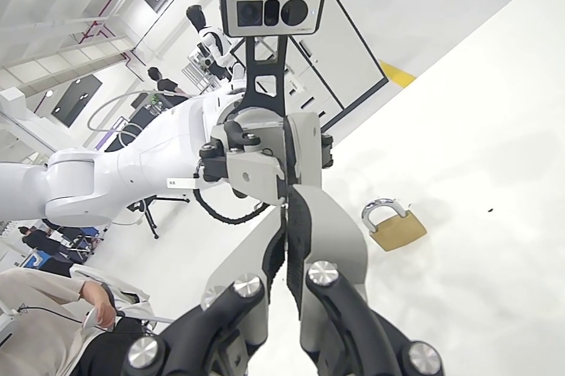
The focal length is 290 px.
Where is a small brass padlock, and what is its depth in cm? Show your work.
Position in the image: (404, 228)
Edges: (370, 234), (409, 211)
Size in pixels = sqrt((409 - 370)**2 + (234 - 211)**2) = 45 px
True size ~ 4.3 cm
Distance from the camera = focal length * true size / size in pixels = 290 * 4.3 / 45 = 27.7 cm
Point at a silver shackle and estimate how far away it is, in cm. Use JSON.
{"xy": [377, 203], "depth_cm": 27.5}
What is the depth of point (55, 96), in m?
5.359
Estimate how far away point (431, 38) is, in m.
2.144
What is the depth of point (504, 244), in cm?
21.8
